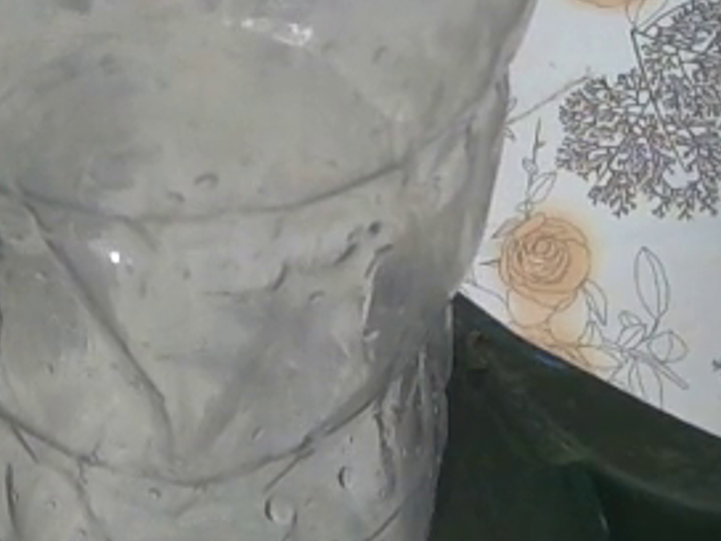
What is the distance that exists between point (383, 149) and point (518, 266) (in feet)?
0.839

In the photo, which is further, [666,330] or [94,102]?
[666,330]

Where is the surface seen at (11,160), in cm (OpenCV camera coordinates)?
(-2.5, -0.8, 7.1)

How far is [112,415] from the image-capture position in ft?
0.272

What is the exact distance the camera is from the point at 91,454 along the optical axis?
0.281ft

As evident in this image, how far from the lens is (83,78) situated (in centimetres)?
6.9

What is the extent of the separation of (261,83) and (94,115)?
12 mm

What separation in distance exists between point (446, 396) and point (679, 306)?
222 millimetres

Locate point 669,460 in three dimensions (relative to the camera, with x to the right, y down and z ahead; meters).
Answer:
(0.022, 0.013, 0.082)

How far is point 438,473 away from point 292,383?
0.033 metres

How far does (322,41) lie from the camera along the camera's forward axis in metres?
0.071

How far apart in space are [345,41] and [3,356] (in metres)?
0.037

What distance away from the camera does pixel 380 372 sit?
0.300 feet

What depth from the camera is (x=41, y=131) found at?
2.75 inches

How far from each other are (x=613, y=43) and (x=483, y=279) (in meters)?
0.087

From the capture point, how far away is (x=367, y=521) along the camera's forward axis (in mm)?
102

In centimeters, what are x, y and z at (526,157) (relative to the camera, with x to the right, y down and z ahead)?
(5.1, -3.6, 33.6)

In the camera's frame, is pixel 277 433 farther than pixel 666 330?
No

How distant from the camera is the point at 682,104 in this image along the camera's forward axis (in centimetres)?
33.0

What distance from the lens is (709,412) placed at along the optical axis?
0.307 metres
